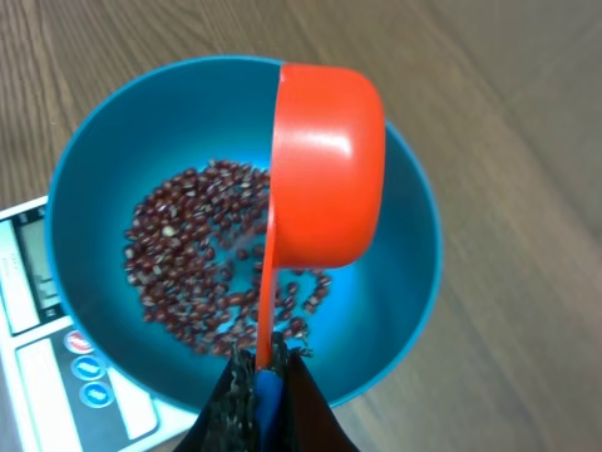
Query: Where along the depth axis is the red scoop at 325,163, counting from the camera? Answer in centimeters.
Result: 10.5 centimeters
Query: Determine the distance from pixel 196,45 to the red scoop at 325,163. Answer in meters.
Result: 0.281 meters
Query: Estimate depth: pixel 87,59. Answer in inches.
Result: 11.8 inches
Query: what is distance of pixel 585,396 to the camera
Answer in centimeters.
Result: 29.5 centimeters
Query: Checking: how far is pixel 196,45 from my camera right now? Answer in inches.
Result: 13.1 inches
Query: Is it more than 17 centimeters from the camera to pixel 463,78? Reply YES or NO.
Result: YES
